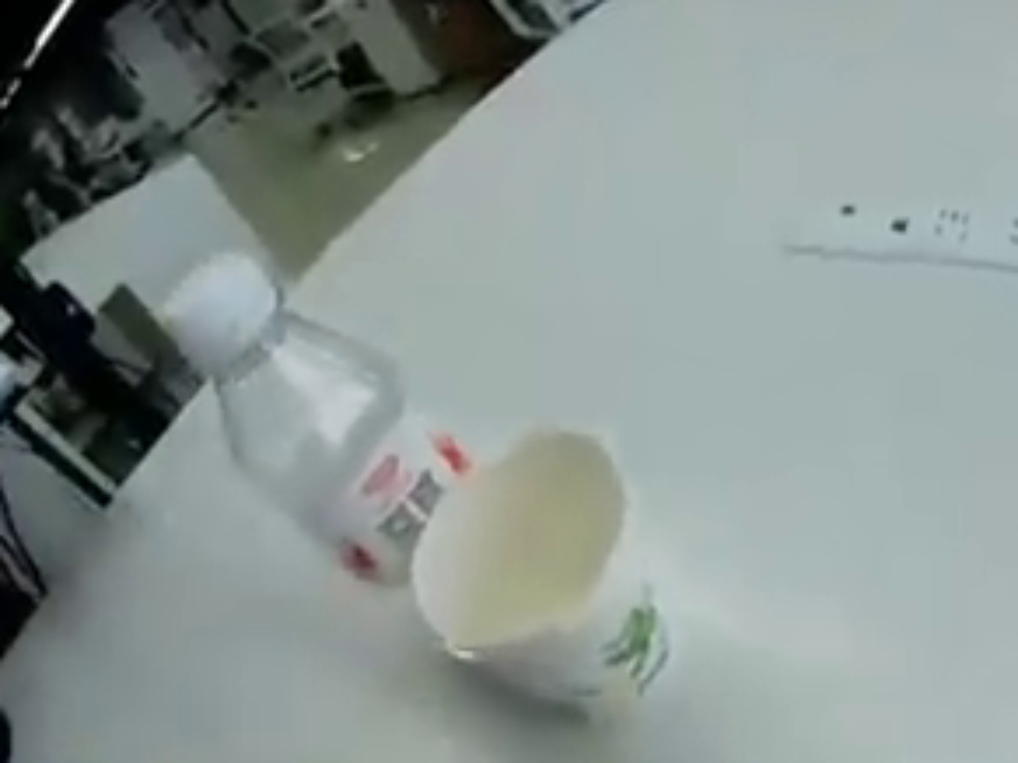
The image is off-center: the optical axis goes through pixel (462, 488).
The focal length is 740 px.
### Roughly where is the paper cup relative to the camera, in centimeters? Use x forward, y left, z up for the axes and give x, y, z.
20.2, -1.1, -2.5

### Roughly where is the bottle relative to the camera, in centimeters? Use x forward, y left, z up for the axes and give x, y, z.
20.8, 4.9, 1.9

